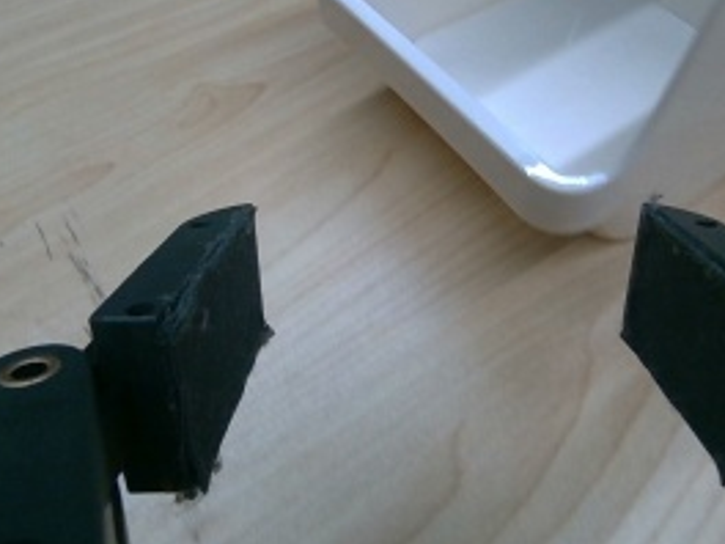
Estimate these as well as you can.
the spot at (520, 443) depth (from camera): 16 cm
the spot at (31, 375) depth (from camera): 7 cm
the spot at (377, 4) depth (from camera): 23 cm
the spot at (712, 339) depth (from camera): 8 cm
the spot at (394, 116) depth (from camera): 24 cm
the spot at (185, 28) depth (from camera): 27 cm
